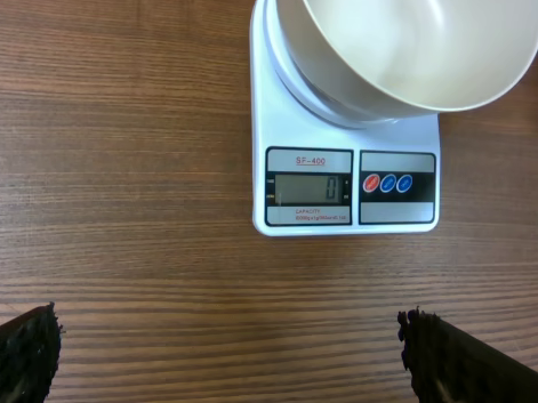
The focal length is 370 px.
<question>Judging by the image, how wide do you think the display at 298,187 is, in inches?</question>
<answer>0.8 inches</answer>
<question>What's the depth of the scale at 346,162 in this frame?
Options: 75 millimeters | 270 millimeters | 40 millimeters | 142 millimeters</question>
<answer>270 millimeters</answer>
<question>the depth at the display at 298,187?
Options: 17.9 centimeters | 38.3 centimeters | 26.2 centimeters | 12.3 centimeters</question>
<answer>26.2 centimeters</answer>
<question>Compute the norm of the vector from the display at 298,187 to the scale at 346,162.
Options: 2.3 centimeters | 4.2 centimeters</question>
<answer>4.2 centimeters</answer>
